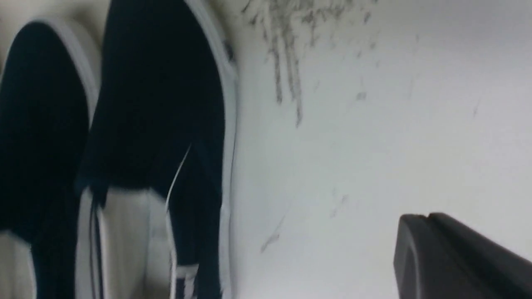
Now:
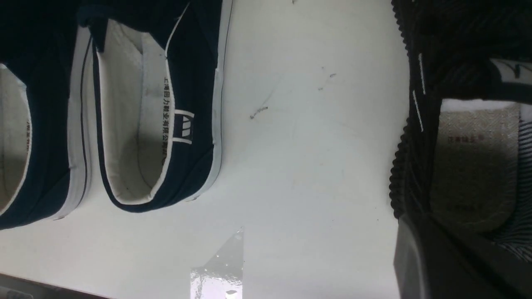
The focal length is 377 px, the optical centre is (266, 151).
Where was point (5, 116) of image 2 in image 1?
[14, 267]
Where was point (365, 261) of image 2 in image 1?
out of view
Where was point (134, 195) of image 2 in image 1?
out of view
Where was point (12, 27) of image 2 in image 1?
[14, 193]
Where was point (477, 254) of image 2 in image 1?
on the gripper
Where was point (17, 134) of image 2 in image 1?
[27, 284]
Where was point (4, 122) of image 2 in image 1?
[14, 273]
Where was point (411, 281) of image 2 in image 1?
on the gripper
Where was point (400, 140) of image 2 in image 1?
hidden
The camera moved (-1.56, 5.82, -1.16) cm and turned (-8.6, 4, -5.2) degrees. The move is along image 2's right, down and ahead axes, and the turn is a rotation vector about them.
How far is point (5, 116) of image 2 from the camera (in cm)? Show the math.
Match in image 1: (14, 267)
Lens distortion: small
Without the rotation = (14, 267) rotated by (8.6, -4, 5.2) degrees = (-25, 187)
Shift in y = 187 - 116 = 71 px
Pixels from centre = 187 - 151 = 36 px
Depth = (focal length * move down - pixels from centre * move ahead) / shift = (377 * 5.82 - 36 * (-1.16)) / 71 = (2194.14 - (-41.76)) / 71 = 2235.9 / 71 = 31.5 cm
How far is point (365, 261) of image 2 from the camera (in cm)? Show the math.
Match in image 1: out of view, so can't triangulate
Estimated depth: about 30.1 cm
